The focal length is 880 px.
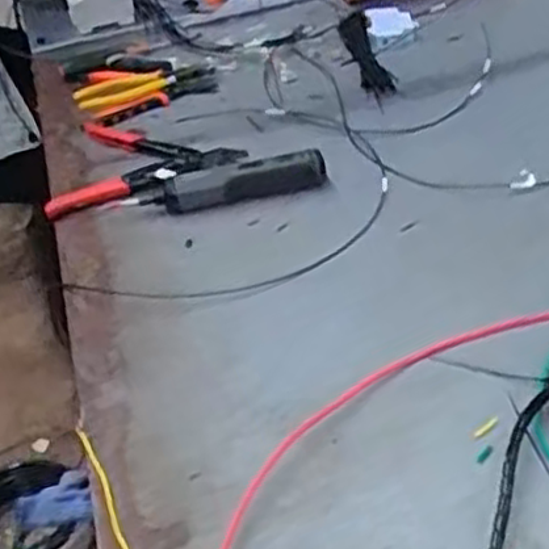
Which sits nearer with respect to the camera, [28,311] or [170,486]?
[170,486]

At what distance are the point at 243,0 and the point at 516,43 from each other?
1.150 feet

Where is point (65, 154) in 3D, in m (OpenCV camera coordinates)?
(-0.220, -0.126, 0.916)

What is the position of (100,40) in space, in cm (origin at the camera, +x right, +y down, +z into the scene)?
(-22.0, -29.6, 109.5)

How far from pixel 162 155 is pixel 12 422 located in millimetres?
672

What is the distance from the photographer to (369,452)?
2.005 ft

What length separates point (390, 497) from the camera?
0.585 metres

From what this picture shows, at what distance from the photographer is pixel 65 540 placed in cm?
119.2

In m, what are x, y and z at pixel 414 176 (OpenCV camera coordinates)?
(0.134, -0.094, 0.840)

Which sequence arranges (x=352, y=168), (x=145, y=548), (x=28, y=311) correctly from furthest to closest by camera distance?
(x=28, y=311) → (x=352, y=168) → (x=145, y=548)

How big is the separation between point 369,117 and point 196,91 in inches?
7.81

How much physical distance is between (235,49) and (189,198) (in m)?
0.279

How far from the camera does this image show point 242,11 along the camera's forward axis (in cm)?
111.0

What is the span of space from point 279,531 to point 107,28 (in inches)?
28.92

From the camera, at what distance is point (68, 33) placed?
1.103m

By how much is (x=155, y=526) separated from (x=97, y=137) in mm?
457

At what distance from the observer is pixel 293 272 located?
2.462 ft

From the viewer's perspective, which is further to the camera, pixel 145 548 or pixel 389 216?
pixel 389 216

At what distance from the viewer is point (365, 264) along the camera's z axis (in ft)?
2.480

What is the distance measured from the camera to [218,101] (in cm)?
95.4

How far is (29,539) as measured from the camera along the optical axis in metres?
1.226

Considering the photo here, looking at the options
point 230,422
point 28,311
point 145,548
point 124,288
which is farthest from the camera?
point 28,311

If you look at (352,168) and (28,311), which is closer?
(352,168)
